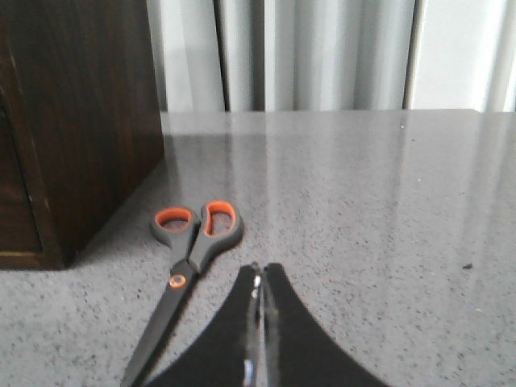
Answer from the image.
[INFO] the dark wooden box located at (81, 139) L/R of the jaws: Left.
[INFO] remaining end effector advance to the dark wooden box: 202 mm.
